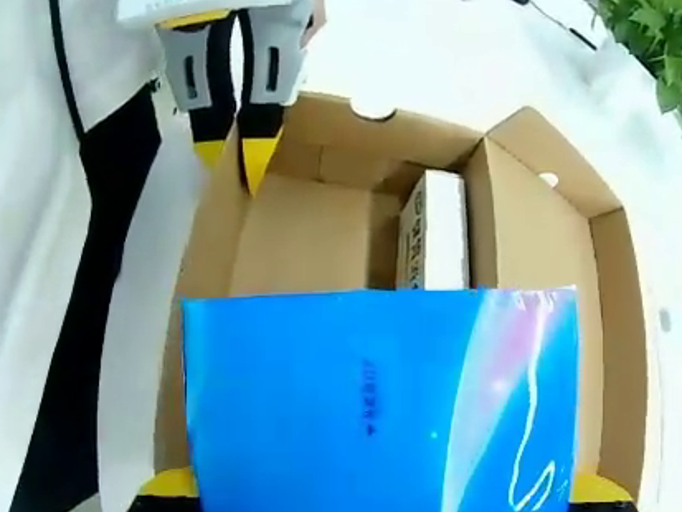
**Give the depth of the shoe box located at [615, 327] relative to the camera. Use centimeters.**
21.4 centimeters

**Which one's further back, the blue tissue pack located at [378, 493] or the cardboard box located at [544, 228]?**
the cardboard box

**Figure out whether the spot at pixel [464, 202] or the spot at pixel [232, 392] is nearer the camera.**
the spot at pixel [232, 392]

